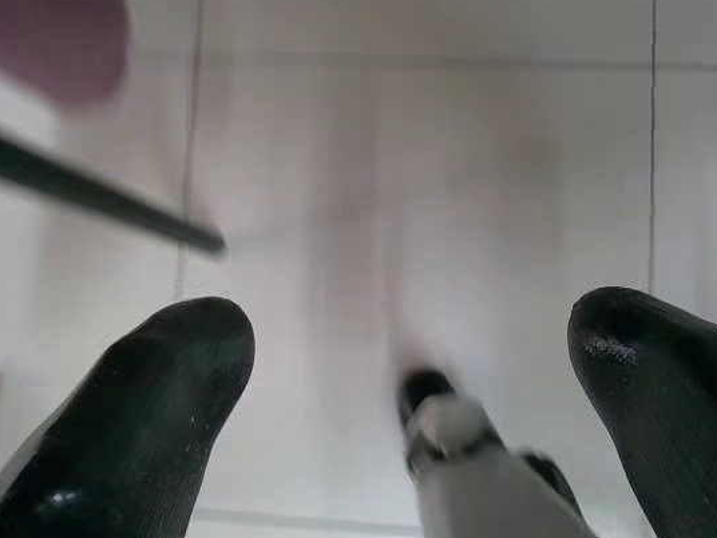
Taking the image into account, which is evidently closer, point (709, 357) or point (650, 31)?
point (709, 357)

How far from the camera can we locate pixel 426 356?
2.091 feet

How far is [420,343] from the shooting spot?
2.097 feet

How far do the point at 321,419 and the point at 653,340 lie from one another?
1.943 ft

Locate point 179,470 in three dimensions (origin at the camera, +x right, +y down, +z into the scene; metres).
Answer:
(-0.024, 0.027, 0.072)

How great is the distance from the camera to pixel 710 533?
0.216 ft

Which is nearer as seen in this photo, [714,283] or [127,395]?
[127,395]

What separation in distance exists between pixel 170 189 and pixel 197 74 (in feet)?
0.495

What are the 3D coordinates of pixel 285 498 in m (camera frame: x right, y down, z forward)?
(-0.086, 0.271, 0.634)

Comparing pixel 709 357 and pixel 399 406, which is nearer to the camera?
pixel 709 357

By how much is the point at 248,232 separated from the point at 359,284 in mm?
149

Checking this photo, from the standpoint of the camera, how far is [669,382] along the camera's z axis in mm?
73

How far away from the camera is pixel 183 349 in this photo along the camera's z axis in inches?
3.06

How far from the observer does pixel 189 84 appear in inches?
26.99

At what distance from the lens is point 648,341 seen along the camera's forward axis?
0.078m

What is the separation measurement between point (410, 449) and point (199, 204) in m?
0.434

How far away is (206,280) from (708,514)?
0.636 metres

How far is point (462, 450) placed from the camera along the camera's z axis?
0.309 m

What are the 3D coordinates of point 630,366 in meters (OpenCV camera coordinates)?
(0.042, 0.015, 0.082)

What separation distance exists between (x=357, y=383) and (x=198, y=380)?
1.882 ft

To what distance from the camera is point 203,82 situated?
27.05 inches
